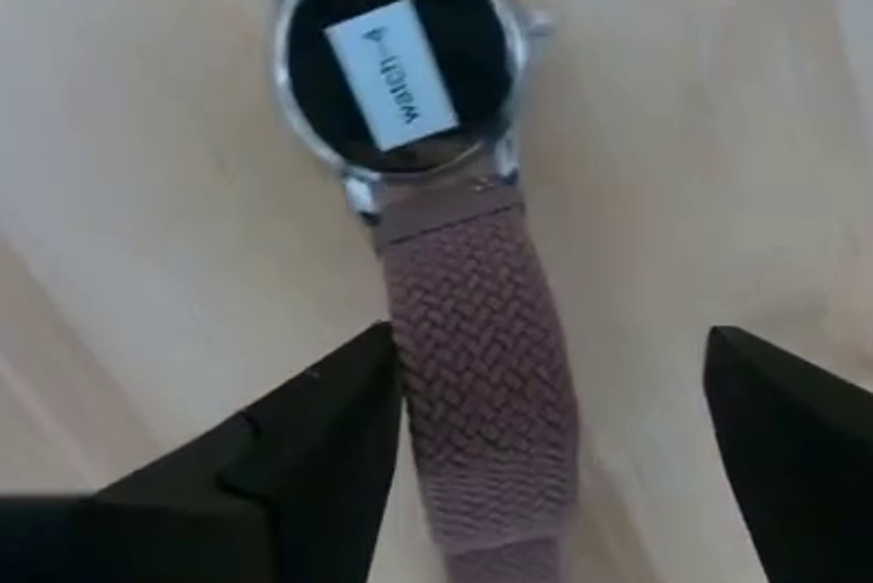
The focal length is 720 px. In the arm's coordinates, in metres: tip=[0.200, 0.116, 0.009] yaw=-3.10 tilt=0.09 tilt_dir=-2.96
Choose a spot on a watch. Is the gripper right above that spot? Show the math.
Watch: pixel (411, 96)
Where the gripper would land: (558, 356)
Error right in the image ≈ -0.021 m
Error up in the image ≈ 0.038 m
Image right, in the arm's axes = (cos(yaw), sin(yaw)) = (cos(-3.10), sin(-3.10)) = (-0.999, -0.042)
Image up, in the arm's axes = (-sin(yaw), cos(yaw)) = (0.042, -0.999)
Move = error right × image right + error up × image up = -0.021 × (-0.999, -0.042) + 0.038 × (0.042, -0.999) = (0.023, -0.037) m
Goal = tip + move = (0.200, 0.116) + (0.023, -0.037) = (0.223, 0.079) m
Distance to move = √(0.023² + (-0.037)²) = 0.044 m
Lined up (within 0.02 m)? 0.044 ≥ 0.02, so no
